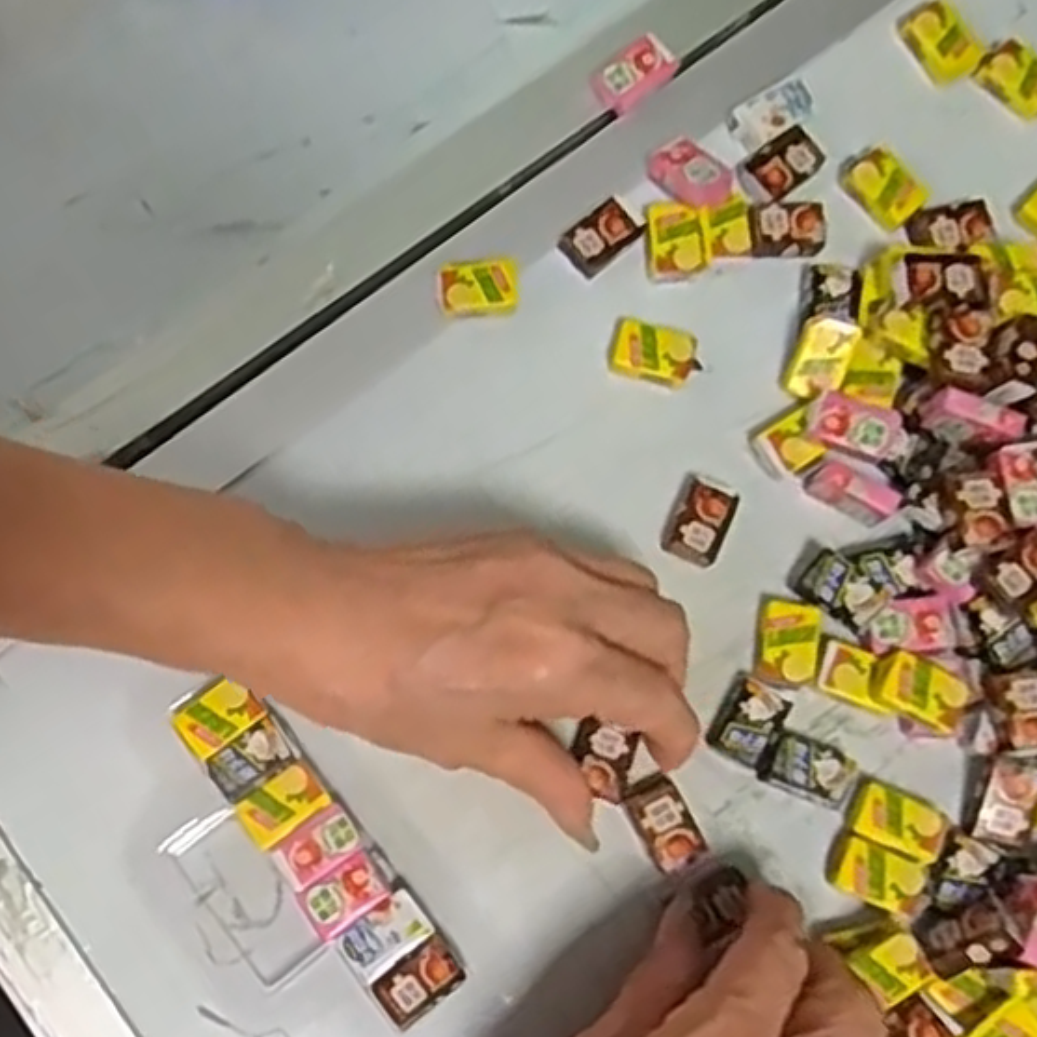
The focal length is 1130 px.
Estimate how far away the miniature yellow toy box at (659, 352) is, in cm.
37.5
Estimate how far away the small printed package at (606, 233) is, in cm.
38.5
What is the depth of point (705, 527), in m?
0.362
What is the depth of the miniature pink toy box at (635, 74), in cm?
39.6
